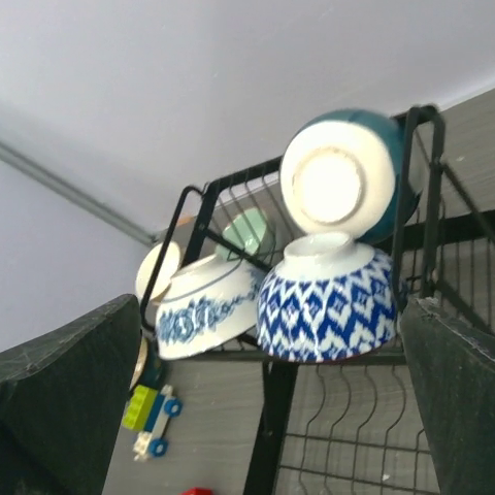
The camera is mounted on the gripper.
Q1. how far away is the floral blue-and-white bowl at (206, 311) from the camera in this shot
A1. roughly 339 mm

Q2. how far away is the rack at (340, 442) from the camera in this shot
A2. roughly 514 mm

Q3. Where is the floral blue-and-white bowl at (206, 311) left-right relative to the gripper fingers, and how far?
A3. left by 52 mm

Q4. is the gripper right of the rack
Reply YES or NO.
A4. NO

